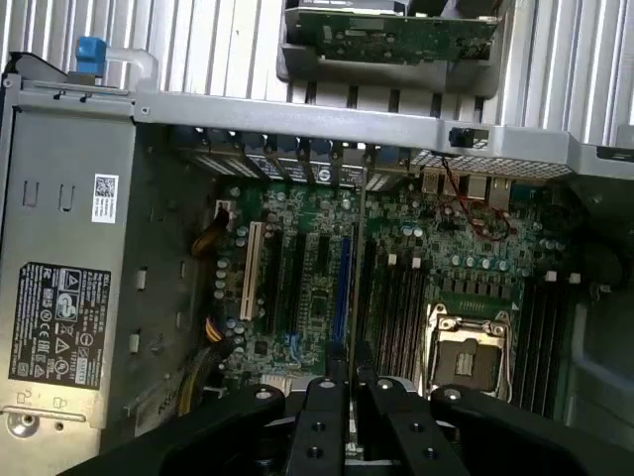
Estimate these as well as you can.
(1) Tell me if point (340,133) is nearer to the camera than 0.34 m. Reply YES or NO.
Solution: YES.
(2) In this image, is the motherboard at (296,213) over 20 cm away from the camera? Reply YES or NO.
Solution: YES.
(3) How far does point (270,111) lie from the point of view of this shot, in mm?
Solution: 198 mm.
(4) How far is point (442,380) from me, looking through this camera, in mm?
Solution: 343 mm.
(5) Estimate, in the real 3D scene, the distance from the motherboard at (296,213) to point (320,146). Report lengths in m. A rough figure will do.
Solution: 0.13 m.
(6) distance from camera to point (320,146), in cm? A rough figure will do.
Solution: 23 cm.
